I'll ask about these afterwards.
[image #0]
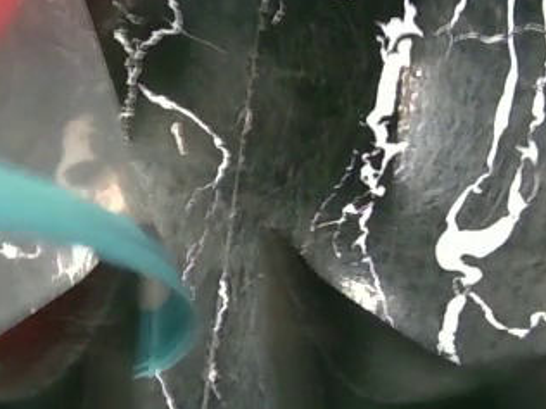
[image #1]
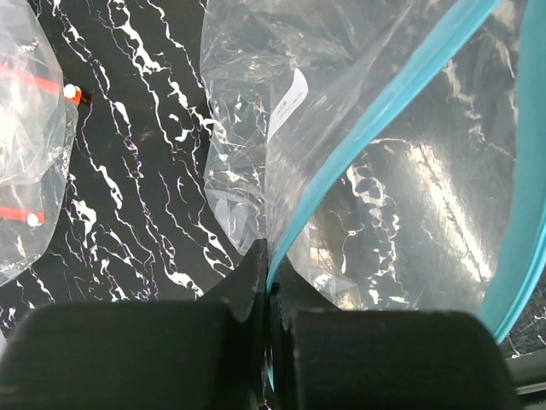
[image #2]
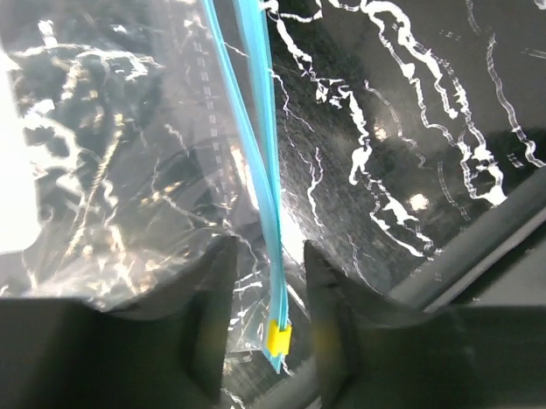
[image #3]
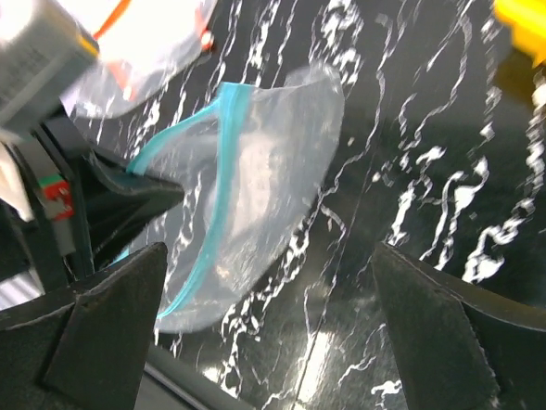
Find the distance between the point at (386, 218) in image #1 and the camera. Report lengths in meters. 0.286 m
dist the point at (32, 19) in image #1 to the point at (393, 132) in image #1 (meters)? 0.405 m
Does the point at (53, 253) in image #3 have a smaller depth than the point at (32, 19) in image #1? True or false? true
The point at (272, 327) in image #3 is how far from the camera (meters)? 0.374 m
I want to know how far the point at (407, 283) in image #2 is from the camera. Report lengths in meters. 0.206 m
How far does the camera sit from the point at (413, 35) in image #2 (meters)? 0.191 m
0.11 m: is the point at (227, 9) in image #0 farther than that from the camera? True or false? true
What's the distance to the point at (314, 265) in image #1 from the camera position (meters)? 0.310 m
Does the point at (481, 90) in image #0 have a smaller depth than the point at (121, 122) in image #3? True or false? true
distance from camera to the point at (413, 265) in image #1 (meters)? 0.285 m
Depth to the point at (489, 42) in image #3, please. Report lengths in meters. 0.332 m
